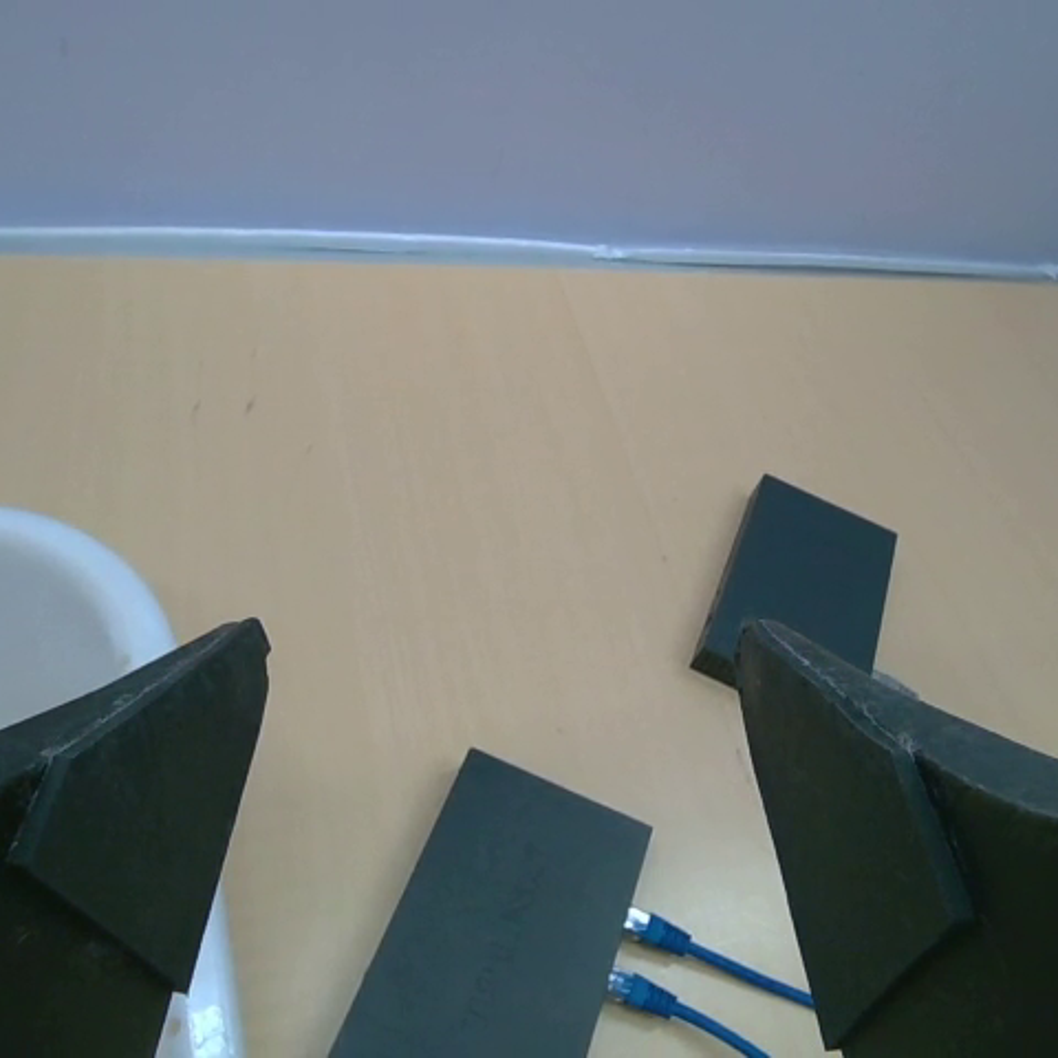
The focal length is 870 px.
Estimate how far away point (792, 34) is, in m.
0.65
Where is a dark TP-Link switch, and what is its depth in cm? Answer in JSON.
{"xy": [492, 964], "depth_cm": 36.8}
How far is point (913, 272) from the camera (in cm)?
86.2
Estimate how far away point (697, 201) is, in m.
0.76
